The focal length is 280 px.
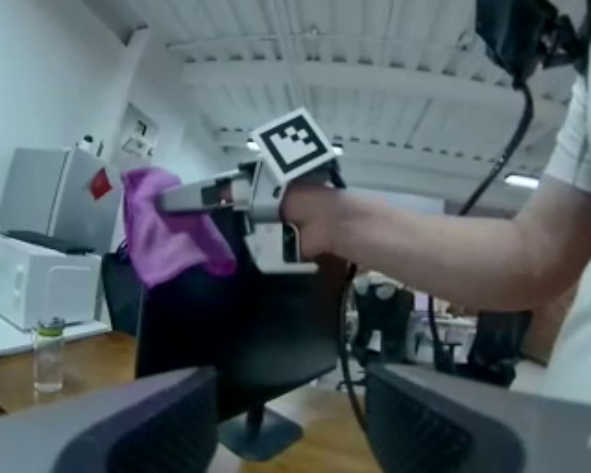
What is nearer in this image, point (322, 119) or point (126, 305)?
point (126, 305)

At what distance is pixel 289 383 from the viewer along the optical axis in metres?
0.558

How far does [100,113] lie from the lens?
169.9 cm

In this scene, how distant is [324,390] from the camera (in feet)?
2.523

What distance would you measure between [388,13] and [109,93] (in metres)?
2.059

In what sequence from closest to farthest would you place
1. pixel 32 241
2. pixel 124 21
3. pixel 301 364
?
pixel 301 364 → pixel 32 241 → pixel 124 21

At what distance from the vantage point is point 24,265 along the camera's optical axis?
57.2 cm

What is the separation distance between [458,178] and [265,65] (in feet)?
9.433

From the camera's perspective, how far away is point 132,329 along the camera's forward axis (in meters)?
1.059

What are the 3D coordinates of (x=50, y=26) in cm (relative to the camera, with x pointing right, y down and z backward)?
(-146.4, -129.0, -108.6)

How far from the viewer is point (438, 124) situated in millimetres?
2679

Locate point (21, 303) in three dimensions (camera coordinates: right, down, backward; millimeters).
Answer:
(-749, 190, -557)

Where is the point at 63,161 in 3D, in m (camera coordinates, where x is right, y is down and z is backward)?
(-1.110, -0.363, -1.068)

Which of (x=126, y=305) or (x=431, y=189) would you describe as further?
(x=431, y=189)

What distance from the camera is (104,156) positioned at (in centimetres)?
165.7

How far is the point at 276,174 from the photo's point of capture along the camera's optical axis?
25.2 centimetres

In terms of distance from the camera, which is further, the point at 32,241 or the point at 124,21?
the point at 124,21

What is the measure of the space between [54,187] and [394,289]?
2161 millimetres

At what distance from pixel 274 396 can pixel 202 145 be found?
325.7 centimetres

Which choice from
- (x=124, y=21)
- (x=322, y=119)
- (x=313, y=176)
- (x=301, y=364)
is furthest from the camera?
(x=322, y=119)

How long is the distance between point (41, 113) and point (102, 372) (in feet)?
5.406

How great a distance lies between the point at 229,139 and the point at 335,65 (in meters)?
1.986

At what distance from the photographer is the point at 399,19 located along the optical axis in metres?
1.525
